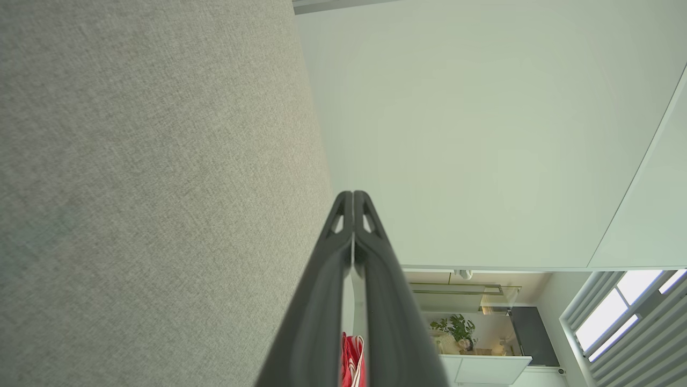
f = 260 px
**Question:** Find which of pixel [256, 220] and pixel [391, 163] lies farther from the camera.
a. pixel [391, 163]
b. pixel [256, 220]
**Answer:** a. pixel [391, 163]

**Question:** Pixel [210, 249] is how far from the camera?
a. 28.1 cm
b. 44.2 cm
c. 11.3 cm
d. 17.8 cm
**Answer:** d. 17.8 cm

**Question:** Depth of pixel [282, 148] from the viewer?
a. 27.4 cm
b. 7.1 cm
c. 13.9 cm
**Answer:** a. 27.4 cm

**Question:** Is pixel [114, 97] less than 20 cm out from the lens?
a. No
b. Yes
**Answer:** b. Yes

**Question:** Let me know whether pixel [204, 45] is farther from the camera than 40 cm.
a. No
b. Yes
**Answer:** a. No

